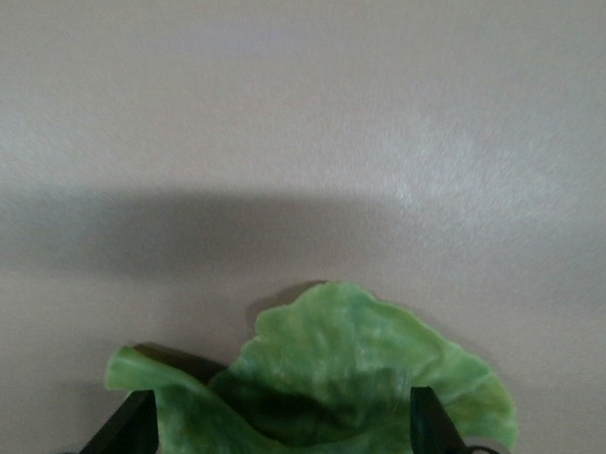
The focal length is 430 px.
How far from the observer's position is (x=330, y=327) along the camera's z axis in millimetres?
152

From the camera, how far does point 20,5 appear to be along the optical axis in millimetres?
162

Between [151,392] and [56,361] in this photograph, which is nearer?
[151,392]

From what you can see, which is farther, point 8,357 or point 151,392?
point 8,357

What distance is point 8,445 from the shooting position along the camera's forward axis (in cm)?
16.8

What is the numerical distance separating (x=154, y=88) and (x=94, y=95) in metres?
0.023

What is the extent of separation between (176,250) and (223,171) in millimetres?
34

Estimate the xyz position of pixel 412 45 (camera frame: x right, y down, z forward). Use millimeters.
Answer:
(39, -65, 154)

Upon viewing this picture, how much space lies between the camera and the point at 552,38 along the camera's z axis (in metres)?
0.151

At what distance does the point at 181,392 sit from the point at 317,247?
7.1 centimetres

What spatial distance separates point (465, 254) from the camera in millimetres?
155

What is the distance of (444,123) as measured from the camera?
0.505 ft

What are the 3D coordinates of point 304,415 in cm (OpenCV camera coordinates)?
(0.0, 6.9, 15.5)

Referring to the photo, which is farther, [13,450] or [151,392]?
[13,450]

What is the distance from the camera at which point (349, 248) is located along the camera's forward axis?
0.517 feet

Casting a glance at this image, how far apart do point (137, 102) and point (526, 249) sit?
15.2cm

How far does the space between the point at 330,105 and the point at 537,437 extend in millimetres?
145

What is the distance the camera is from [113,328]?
164mm

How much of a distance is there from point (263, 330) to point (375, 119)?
0.085 meters

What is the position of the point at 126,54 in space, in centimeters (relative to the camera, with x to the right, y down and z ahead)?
(-6.4, -6.3, 16.0)

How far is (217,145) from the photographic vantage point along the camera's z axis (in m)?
0.159
